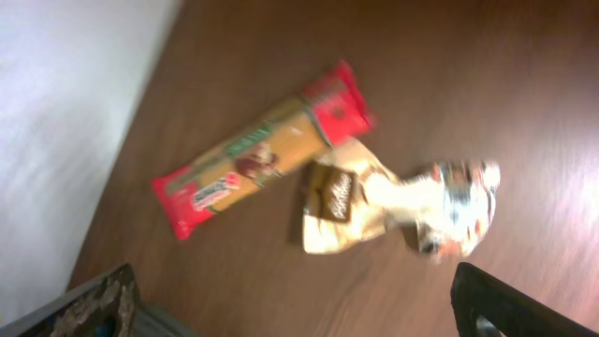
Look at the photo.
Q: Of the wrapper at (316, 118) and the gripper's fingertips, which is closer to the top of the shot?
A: the wrapper at (316, 118)
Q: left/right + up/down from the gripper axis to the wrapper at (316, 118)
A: 2.3cm right, 3.0cm down
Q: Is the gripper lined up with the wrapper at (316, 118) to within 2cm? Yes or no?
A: no
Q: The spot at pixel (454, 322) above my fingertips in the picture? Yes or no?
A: no
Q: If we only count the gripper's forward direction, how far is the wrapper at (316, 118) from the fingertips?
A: roughly 29.8cm
